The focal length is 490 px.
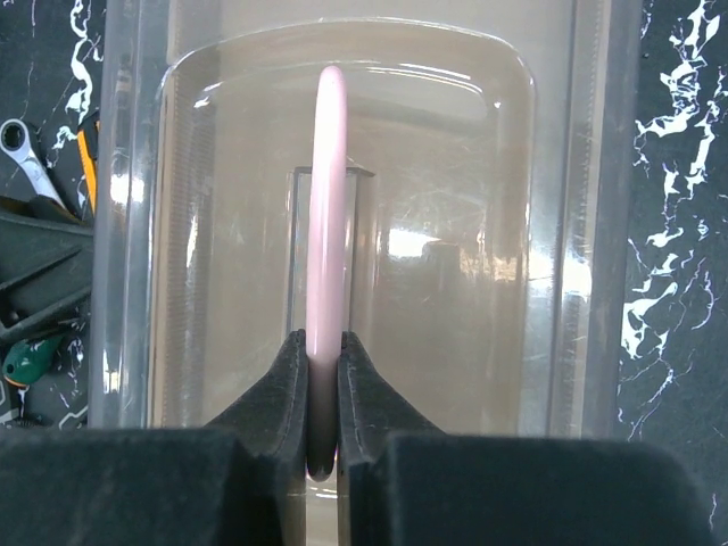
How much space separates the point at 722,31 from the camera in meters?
0.345

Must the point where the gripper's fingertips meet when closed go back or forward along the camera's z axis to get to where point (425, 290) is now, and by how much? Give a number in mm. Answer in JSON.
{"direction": "forward", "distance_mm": 32}

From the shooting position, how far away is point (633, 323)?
1.162ft

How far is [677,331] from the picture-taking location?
35.0cm

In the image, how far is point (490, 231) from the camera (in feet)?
0.604

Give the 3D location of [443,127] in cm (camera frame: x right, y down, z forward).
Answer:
(2.9, -5.4, 18.7)

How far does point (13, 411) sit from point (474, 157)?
0.462 m

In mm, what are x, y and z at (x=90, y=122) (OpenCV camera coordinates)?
(-234, -129, 405)

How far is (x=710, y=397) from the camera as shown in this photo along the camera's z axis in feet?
1.140

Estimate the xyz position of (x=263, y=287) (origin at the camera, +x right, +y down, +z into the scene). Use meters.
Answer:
(-0.037, 0.005, 0.180)

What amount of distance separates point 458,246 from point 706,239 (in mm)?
257

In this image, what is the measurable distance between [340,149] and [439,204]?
10.5 centimetres

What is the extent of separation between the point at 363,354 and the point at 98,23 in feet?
1.446

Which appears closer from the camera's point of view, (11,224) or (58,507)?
(58,507)

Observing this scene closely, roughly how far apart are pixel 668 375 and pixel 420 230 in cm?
26.8

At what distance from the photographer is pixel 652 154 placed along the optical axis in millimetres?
352

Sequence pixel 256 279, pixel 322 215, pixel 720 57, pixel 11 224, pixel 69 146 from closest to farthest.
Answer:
pixel 322 215 → pixel 256 279 → pixel 11 224 → pixel 720 57 → pixel 69 146

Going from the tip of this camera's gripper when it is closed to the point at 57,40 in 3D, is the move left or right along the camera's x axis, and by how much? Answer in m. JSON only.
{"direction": "left", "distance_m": 0.254}

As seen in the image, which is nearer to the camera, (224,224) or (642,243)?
(224,224)

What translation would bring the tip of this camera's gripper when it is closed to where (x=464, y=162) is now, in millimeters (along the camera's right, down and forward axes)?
(55, -60, 37)

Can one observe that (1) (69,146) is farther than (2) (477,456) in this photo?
Yes

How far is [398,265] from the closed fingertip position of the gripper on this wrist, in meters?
0.049

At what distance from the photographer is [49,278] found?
24.6 centimetres

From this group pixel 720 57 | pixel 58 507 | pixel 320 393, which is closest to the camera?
pixel 58 507

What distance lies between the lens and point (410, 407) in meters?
0.088

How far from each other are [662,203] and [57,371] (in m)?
0.502

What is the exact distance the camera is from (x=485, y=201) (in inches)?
7.27
